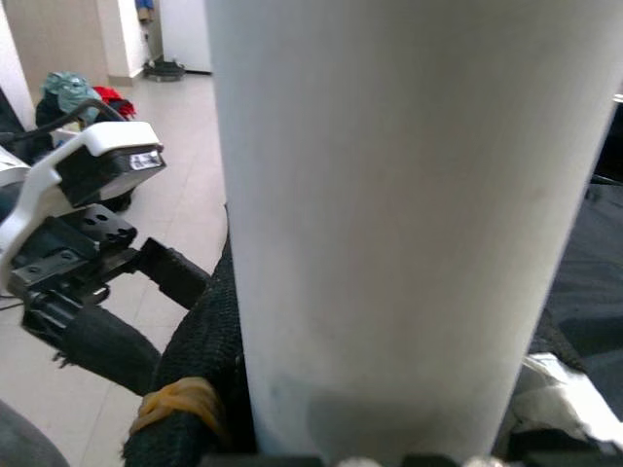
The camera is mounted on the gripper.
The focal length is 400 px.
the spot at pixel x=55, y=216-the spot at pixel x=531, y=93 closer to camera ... the spot at pixel x=531, y=93
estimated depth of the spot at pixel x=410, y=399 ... 65 millimetres
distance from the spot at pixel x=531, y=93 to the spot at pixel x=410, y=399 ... 49 millimetres
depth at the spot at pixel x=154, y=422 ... 64 millimetres
